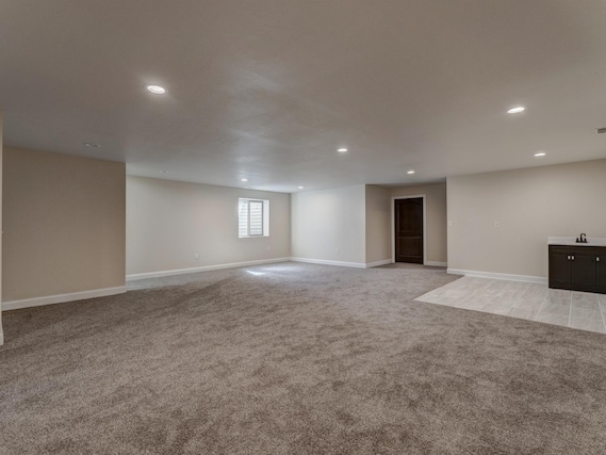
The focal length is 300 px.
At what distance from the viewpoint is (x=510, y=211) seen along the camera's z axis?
6.42 m

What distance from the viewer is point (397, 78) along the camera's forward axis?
2463mm

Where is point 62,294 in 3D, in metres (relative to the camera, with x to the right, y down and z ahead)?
(-3.86, 1.08, 4.83)

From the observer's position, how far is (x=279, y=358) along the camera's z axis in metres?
2.69

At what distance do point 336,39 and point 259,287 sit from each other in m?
4.70

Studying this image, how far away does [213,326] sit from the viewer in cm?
356

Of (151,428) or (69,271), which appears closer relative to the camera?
(151,428)

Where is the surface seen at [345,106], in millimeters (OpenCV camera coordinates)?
(424, -1210, 3030)

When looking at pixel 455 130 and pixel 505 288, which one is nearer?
pixel 455 130

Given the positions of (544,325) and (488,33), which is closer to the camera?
(488,33)

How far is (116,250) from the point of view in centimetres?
548

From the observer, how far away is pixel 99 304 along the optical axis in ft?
15.4

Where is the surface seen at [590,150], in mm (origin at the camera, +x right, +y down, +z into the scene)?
(4566, -1216, 4858)

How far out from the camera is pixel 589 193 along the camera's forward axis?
5590 millimetres

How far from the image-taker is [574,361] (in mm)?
2610

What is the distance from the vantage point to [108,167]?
5.41m

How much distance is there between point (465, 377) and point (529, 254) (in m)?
5.13

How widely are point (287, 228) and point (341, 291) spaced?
5184 millimetres

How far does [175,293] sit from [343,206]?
530cm

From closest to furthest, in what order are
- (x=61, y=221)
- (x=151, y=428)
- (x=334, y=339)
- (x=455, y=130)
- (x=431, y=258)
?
(x=151, y=428) → (x=334, y=339) → (x=455, y=130) → (x=61, y=221) → (x=431, y=258)

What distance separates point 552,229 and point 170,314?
22.9 feet

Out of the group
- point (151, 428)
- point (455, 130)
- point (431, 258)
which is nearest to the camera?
point (151, 428)

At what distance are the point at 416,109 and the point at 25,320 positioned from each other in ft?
17.7
